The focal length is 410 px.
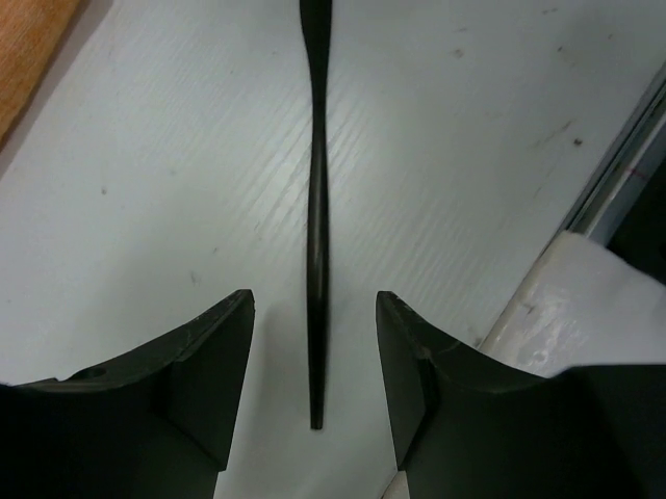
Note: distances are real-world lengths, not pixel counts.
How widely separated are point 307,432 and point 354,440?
0.02m

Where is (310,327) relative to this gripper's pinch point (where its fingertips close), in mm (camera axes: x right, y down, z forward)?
(-4, 14, 18)

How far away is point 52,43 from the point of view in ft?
0.59

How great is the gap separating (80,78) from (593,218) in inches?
9.26

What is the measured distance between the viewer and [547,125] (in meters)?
0.17

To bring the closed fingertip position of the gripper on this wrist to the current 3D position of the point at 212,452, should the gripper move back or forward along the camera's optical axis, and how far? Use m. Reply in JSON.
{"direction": "back", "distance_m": 0.049}

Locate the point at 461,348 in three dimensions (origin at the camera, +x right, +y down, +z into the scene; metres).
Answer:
(0.028, 0.021, 0.091)

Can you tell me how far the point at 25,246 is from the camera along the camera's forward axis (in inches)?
7.26

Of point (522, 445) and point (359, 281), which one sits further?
point (359, 281)

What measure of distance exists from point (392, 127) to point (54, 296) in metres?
0.17

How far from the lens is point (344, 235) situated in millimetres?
172

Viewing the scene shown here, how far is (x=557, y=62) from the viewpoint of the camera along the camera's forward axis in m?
0.17

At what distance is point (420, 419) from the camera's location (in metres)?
0.08

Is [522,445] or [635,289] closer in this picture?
[522,445]

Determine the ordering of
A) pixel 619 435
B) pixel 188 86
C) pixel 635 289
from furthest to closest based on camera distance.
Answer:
pixel 188 86, pixel 635 289, pixel 619 435

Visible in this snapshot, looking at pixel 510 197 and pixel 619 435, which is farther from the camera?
pixel 510 197

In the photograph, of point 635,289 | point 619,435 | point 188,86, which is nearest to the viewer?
point 619,435

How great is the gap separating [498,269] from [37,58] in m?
0.22

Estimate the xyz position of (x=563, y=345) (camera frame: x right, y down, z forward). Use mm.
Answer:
(89, 35, 158)

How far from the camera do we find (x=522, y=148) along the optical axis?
16.8 centimetres

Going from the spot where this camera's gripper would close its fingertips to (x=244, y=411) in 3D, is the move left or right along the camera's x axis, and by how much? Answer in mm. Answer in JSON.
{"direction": "left", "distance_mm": 33}

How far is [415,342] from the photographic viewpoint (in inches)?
3.72

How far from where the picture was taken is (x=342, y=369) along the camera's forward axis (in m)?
0.17

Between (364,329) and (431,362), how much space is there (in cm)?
8.6

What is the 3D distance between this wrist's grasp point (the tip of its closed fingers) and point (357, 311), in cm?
2.5

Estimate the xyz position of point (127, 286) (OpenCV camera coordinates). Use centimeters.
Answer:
(-9.2, 1.4, 17.9)

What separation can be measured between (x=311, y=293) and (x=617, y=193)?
0.428 feet
